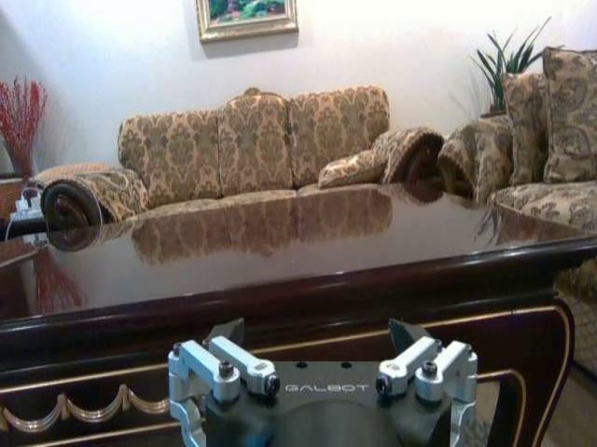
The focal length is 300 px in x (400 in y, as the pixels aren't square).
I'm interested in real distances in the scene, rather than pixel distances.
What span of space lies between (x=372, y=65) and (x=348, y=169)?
3.519 ft

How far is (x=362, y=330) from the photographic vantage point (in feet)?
1.887

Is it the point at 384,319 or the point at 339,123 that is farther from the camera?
the point at 339,123

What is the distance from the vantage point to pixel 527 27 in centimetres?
255.1

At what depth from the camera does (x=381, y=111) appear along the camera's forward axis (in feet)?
7.445

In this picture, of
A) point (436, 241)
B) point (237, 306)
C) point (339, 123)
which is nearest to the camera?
point (237, 306)

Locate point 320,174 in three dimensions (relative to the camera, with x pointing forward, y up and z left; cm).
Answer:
(205.5, 26.9, -13.0)

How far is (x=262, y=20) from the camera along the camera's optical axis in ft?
8.027

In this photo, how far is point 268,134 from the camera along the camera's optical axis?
7.444ft

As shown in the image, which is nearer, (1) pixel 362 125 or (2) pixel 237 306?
(2) pixel 237 306

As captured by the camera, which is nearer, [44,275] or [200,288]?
[200,288]

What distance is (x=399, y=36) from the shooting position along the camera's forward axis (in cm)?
251.4

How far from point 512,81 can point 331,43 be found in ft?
4.878

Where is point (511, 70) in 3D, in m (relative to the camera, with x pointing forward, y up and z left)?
(2.263, 0.886, -1.579)

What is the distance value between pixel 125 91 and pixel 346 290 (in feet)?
8.635

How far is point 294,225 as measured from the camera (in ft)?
2.931

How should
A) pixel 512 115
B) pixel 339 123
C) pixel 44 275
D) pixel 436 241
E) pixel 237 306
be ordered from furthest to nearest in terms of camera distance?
pixel 339 123, pixel 512 115, pixel 44 275, pixel 436 241, pixel 237 306

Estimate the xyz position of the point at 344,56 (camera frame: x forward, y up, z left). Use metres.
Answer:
(2.519, 1.069, -0.361)

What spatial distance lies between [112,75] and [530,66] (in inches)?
133.43

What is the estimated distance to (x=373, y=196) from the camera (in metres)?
1.160

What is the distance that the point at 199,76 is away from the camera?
8.175 feet

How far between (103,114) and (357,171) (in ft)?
7.000

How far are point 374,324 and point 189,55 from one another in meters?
2.467
